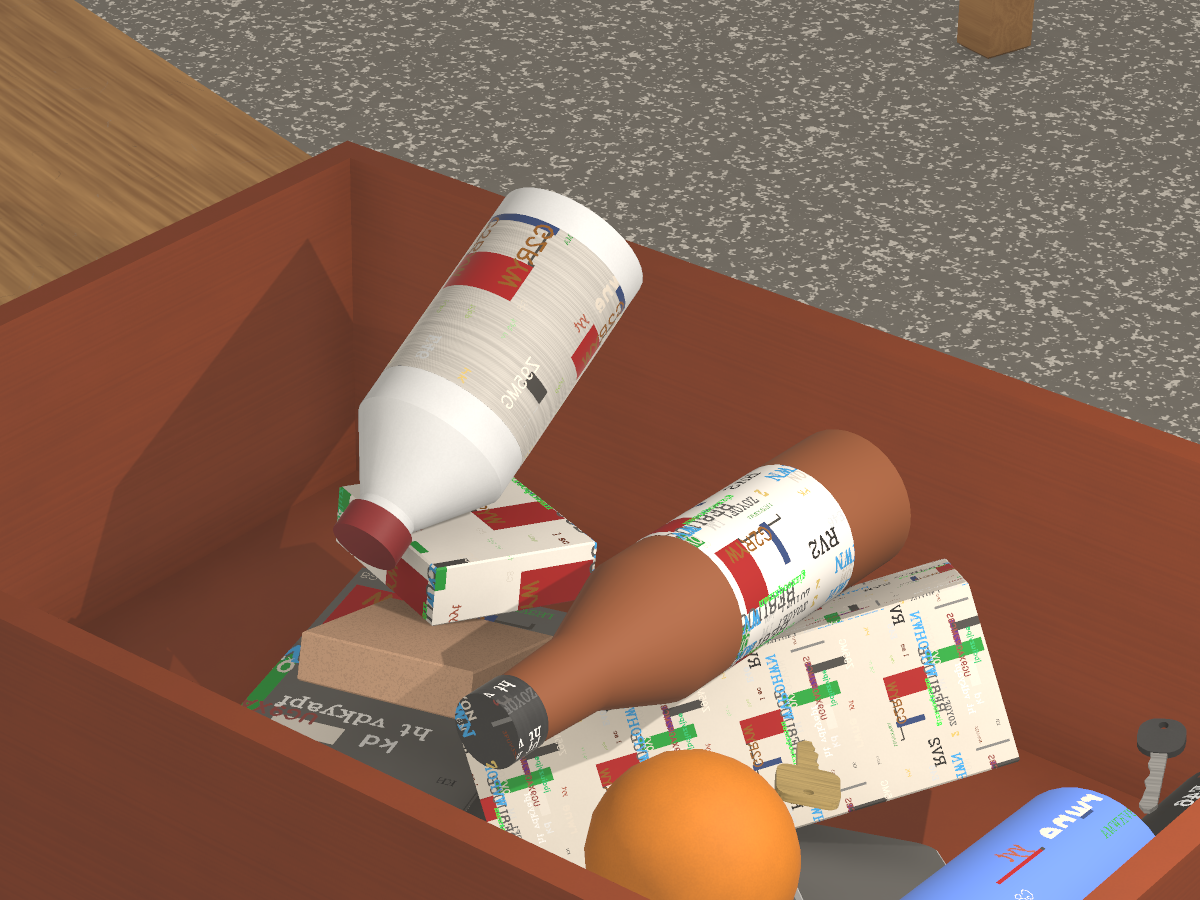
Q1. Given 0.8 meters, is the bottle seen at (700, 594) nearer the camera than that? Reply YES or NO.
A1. NO.

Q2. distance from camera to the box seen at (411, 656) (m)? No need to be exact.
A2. 1.5 meters.

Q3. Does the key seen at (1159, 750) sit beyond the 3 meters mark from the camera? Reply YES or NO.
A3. NO.

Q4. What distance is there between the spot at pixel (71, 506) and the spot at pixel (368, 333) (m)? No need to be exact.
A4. 0.2 meters.

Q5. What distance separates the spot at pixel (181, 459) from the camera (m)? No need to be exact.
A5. 1.7 meters.

